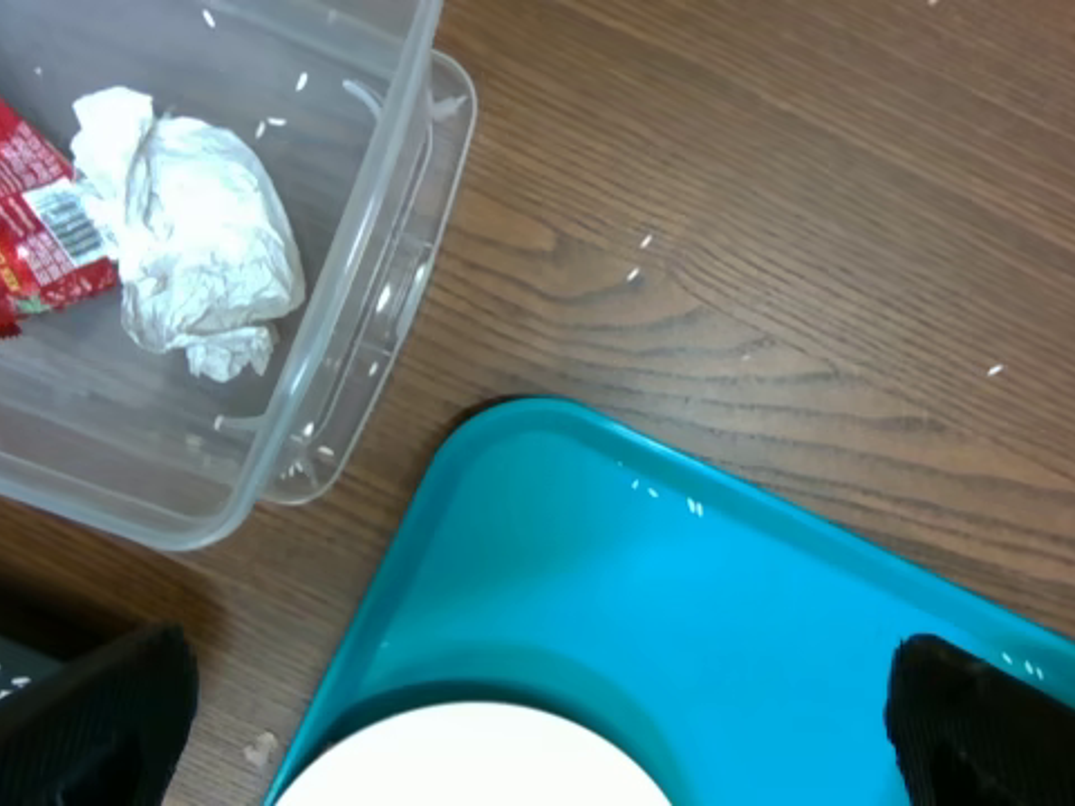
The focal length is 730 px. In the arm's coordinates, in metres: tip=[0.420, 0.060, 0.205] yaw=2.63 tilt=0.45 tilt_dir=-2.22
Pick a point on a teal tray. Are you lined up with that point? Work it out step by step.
Teal tray: at (610, 589)
Where the gripper would land: (510, 480)
Error right in the picture ≈ 0.042 m
Error up in the picture ≈ -0.046 m
Picture right, in the arm's axes = (cos(yaw), sin(yaw)) = (cos(2.63), sin(2.63)) = (-0.872, 0.490)
Picture up, in the arm's axes = (-sin(yaw), cos(yaw)) = (-0.490, -0.872)
Move = error right × picture right + error up × picture up = 0.042 × (-0.872, 0.490) + (-0.046) × (-0.490, -0.872) = (-0.014, 0.061) m
Goal = tip + move = (0.420, 0.060) + (-0.014, 0.061) = (0.406, 0.121) m
Length of the move = √((-0.014)² + 0.061²) = 0.063 m
Lined up (within 0.02 m)? 0.063 ≥ 0.02, so no
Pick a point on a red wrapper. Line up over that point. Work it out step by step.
Red wrapper: at (1, 236)
Where the gripper would land: (510, 480)
Error right in the picture ≈ -0.183 m
Error up in the picture ≈ 0.091 m
Picture right, in the arm's axes = (cos(yaw), sin(yaw)) = (cos(2.63), sin(2.63)) = (-0.872, 0.490)
Picture up, in the arm's axes = (-sin(yaw), cos(yaw)) = (-0.490, -0.872)
Move = error right × picture right + error up × picture up = -0.183 × (-0.872, 0.490) + 0.091 × (-0.490, -0.872) = (0.115, -0.169) m
Goal = tip + move = (0.420, 0.060) + (0.115, -0.169) = (0.535, -0.109) m
Length of the move = √(0.115² + (-0.169)²) = 0.204 m
Lined up before moving (within 0.02 m)? 0.204 ≥ 0.02, so no
